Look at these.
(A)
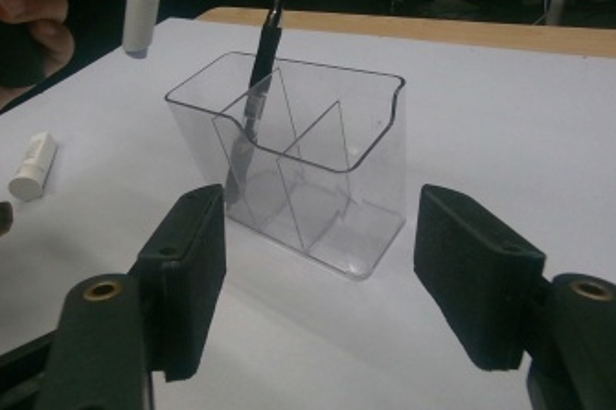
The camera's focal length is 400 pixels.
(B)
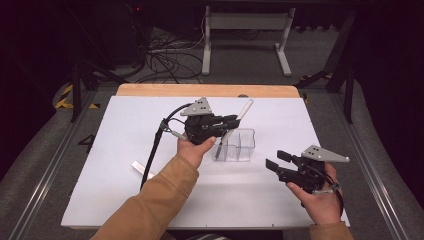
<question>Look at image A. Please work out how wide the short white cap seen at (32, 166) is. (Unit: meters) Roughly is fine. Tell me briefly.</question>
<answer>The short white cap seen at (32, 166) is approximately 0.03 m in width.</answer>
